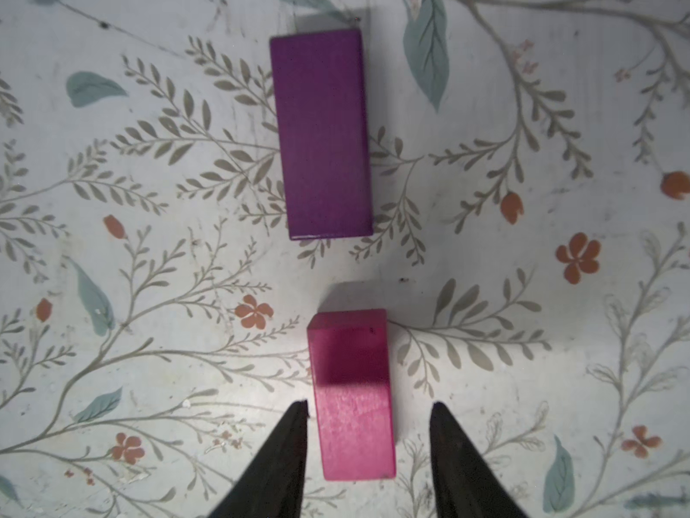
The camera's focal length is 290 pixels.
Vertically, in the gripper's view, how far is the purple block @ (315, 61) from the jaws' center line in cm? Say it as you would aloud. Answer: up by ten centimetres
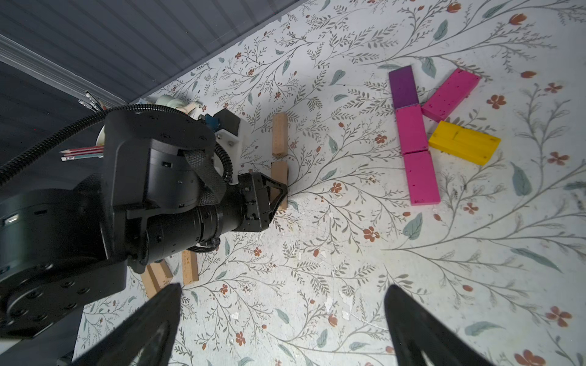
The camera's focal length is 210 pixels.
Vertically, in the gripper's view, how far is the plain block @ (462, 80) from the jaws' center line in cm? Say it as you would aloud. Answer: up by eight centimetres
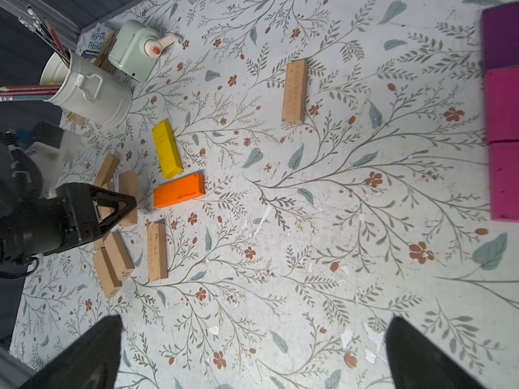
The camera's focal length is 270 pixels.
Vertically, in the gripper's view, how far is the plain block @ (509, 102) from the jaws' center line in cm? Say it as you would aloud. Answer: up by four centimetres
